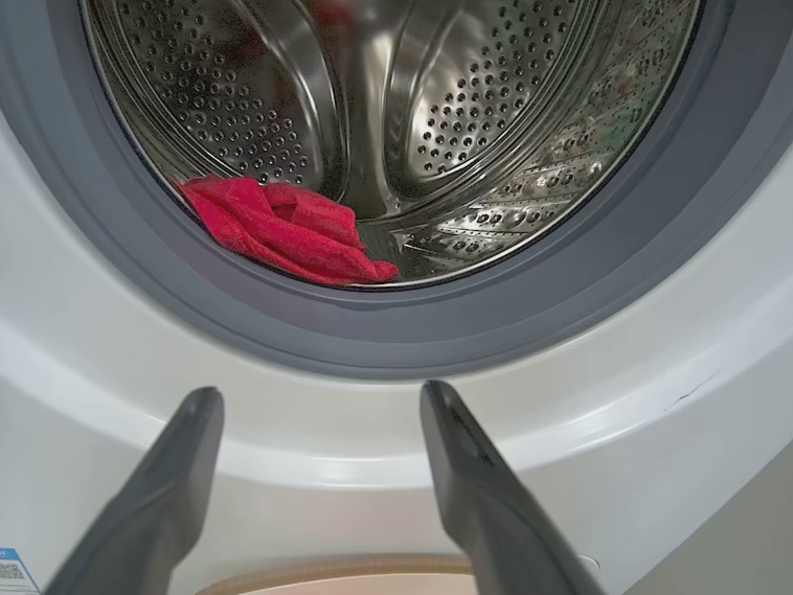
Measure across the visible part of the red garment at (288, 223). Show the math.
Real size ≈ 4.8 cm
Opposite edges: (273, 266), (302, 189)
Size in the image = √((302 − 273)² + (266 − 189)²) = 82 px
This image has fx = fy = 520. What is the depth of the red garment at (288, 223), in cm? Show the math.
Distance from the camera = focal length × real size / size in the image = 520 × 4.8 / 82 = 30.4 cm
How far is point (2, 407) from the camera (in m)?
0.245
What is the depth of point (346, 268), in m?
0.312
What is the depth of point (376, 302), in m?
0.302
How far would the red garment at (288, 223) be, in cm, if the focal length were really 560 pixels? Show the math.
Distance from the camera = focal length × real size / size in the image = 560 × 4.8 / 82 = 32.8 cm
